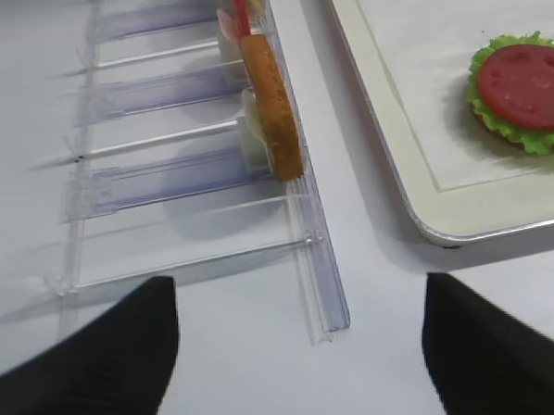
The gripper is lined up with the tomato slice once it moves 17.5 cm right and 2.7 cm up.
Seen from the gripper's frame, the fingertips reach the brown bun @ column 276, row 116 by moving 1.2 cm left, 2.0 cm up and 16.1 cm forward.
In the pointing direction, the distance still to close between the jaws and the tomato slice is 23.7 cm.
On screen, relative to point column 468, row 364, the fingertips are higher.
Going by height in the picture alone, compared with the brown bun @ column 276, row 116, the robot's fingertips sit lower.
